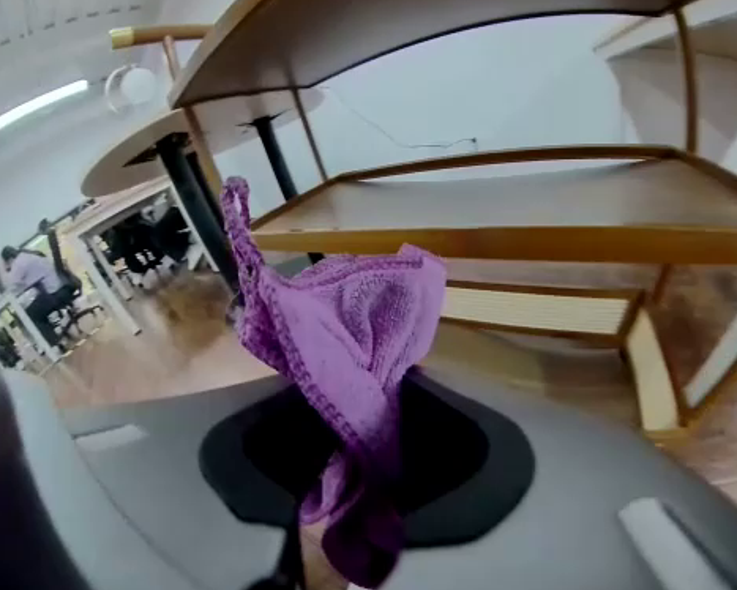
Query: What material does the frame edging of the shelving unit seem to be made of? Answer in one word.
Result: Wood
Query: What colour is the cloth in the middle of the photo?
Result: The cloth is purple.
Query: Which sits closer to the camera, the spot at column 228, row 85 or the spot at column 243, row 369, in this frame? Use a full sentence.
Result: Depth-wise, of the spot at column 228, row 85 and the spot at column 243, row 369, the nearer is the spot at column 228, row 85.
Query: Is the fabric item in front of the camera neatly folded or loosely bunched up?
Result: Loosely bunched up
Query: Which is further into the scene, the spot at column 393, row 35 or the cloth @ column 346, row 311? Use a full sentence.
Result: Comparing the cloth @ column 346, row 311 and the spot at column 393, row 35, the more distant object is the spot at column 393, row 35.
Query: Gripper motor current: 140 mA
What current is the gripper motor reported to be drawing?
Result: 140 mA
